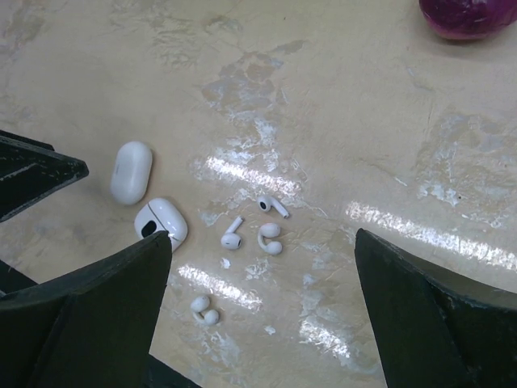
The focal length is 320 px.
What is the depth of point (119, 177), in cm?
31.9
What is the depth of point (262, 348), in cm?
26.8
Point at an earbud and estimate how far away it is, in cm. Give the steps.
Pixel: (264, 201)
Edges: (256, 200), (286, 210)
Span in the image = sqrt((286 - 256)^2 + (210 - 200)^2) = 32 px
Real span: about 2.7 cm
Distance = focal length * real span / span in the image = 320 * 2.7 / 32 = 27.0 cm
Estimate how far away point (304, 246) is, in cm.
27.4
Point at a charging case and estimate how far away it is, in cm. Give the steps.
Pixel: (158, 214)
Edges: (142, 207), (179, 245)
Span in the image = sqrt((179 - 142)^2 + (245 - 207)^2) = 53 px
Real span: about 5.2 cm
Distance = focal length * real span / span in the image = 320 * 5.2 / 53 = 31.4 cm
